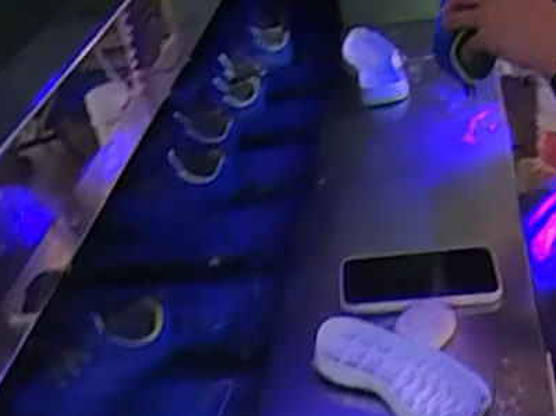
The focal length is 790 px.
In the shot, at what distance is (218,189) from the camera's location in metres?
1.05

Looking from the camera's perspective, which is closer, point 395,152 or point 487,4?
point 487,4

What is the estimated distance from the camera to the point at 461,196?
3.334ft

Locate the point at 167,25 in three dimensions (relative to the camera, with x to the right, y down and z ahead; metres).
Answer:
(-0.192, -0.322, 1.415)

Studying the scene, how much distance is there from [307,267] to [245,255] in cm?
7.9

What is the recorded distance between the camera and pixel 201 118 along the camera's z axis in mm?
1163

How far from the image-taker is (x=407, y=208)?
0.98 metres

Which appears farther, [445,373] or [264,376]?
[264,376]

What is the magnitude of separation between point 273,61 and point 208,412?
30.42 inches

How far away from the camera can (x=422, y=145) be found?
1011mm

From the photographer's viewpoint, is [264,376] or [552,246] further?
[552,246]

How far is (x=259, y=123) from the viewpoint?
123.6cm

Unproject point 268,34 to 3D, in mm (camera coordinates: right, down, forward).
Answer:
(-16, -302, 1374)

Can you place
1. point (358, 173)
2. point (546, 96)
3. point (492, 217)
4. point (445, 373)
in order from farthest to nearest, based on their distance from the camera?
point (546, 96), point (492, 217), point (358, 173), point (445, 373)

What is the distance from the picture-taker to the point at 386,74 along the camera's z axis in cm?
114.1

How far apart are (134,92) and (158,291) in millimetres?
496

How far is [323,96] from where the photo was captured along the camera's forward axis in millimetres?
1232

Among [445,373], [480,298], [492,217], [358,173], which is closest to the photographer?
[445,373]

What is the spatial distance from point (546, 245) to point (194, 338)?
494mm

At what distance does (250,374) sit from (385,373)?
15.3 cm

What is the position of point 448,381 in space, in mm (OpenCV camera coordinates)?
(144, 148, 664)

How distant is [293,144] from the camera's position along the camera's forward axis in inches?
43.36

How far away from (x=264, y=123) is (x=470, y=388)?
0.68 metres
